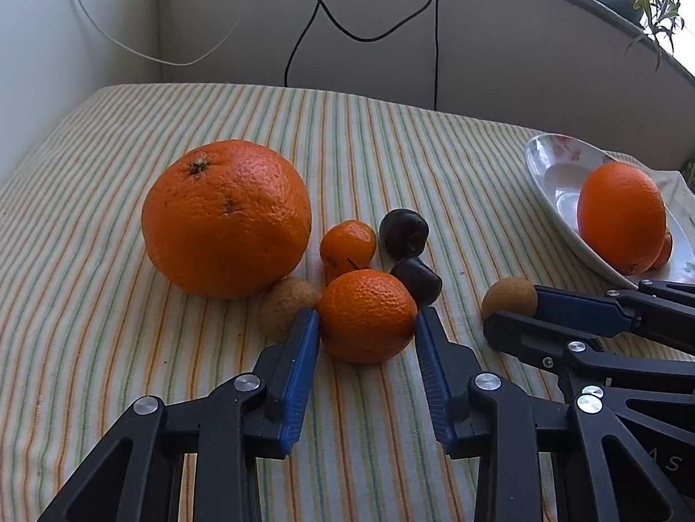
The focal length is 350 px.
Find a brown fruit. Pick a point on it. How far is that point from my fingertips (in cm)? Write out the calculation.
Where the fingertips would meet: at (367, 319), depth ≈ 13.1 cm
Brown fruit: at (285, 305), depth ≈ 12.5 cm
Forward = object depth - fingertip depth = 12.5 - 13.1 = -0.6 cm
Right of the fingertips ≈ -3.1 cm
Down from the fingertips ≈ -0.6 cm
Distance = √(forward² + right² + down²) = √((-0.6)² + (-3.1)² + (-0.6)²) = 3.2 cm
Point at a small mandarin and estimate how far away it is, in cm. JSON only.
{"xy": [367, 316], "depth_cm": 11.5}
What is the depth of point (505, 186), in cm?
24.2
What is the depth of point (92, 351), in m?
0.103
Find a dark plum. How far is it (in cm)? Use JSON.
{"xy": [418, 280], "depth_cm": 14.6}
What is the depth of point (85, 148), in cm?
18.7
